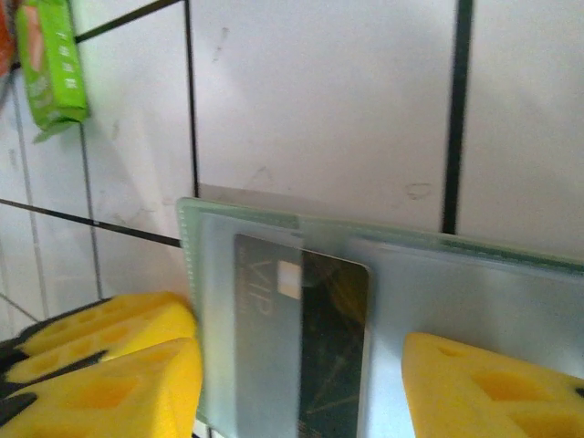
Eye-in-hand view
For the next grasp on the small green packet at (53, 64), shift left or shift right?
Left
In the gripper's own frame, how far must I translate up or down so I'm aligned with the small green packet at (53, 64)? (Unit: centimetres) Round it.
6cm up
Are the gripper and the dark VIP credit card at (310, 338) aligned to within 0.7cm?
No
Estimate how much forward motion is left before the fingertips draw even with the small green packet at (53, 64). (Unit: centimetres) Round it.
13cm
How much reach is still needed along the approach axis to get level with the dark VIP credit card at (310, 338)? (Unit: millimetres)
24mm
